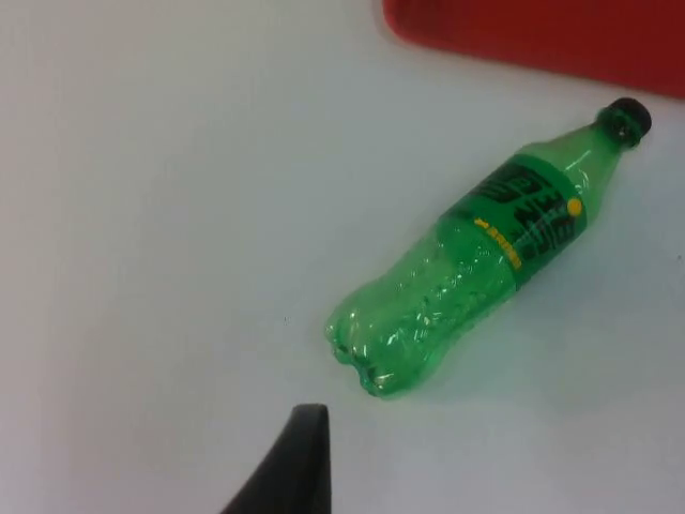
- How far from the camera would you say the point at (x=261, y=181) is (centimetres)?
- 43.9 cm
- What is the distance between the camera and the point at (x=428, y=250) (centimetres)?
- 36.1 cm
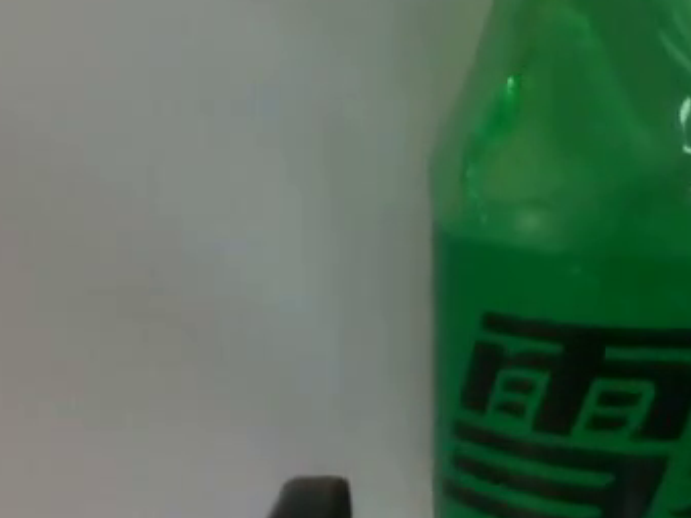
- How far from the camera would you say the point at (x=567, y=162) is (centimetres)?
- 17.0 cm
- What is the distance between the camera and the point at (x=160, y=364) (centimetres)?
- 22.7 cm
